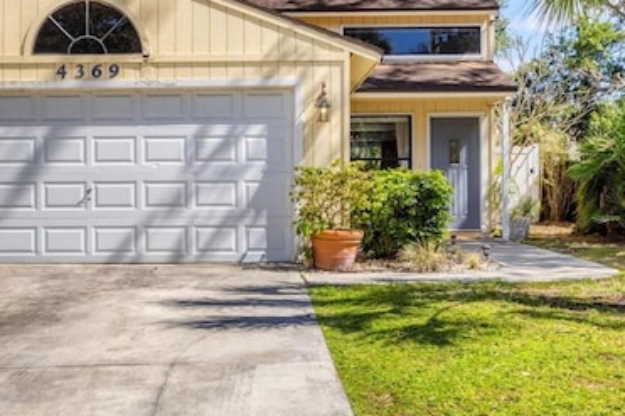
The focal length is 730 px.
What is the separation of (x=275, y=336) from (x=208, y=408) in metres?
1.74

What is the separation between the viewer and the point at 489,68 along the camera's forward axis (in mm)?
13854

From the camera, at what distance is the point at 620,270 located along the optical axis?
31.8 feet

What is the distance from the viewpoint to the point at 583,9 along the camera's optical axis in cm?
773

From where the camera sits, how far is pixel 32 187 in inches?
384

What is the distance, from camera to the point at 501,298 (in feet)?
24.4

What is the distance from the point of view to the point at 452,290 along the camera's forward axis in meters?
7.94

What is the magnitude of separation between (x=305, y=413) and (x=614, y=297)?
461cm

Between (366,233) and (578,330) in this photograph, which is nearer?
(578,330)

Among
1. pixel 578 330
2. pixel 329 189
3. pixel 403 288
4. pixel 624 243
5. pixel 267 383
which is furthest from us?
pixel 624 243

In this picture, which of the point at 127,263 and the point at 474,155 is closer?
the point at 127,263

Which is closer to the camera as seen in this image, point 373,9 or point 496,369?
point 496,369

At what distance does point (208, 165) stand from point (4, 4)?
352 centimetres

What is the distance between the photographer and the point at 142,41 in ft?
31.8

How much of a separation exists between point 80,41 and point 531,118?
1134 centimetres

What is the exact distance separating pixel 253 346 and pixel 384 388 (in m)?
1.36

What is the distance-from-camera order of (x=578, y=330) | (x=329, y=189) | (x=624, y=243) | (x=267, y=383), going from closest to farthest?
1. (x=267, y=383)
2. (x=578, y=330)
3. (x=329, y=189)
4. (x=624, y=243)

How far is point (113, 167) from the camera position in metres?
9.84

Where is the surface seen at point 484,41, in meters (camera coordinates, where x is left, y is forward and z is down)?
(-3.25, 14.26, -3.19)

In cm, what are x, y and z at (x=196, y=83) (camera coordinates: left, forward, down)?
(158, 981, -169)

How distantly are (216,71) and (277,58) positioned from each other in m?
0.85

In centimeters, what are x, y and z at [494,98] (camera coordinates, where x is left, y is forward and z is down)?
(-319, 1327, -194)

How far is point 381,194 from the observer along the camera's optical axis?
31.7ft
